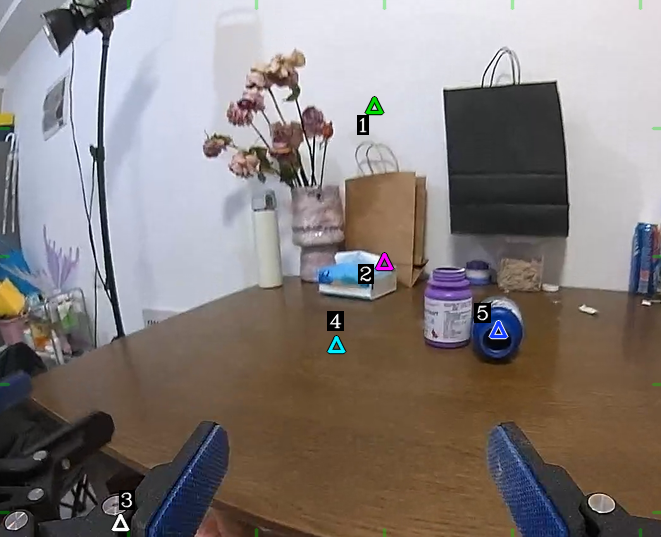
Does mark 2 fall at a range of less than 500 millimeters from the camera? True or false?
False
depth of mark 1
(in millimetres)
929 millimeters
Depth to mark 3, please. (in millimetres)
60 millimeters
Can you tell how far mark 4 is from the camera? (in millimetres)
529 millimeters
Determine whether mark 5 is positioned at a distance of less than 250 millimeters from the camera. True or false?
False
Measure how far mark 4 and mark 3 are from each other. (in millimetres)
475 millimeters
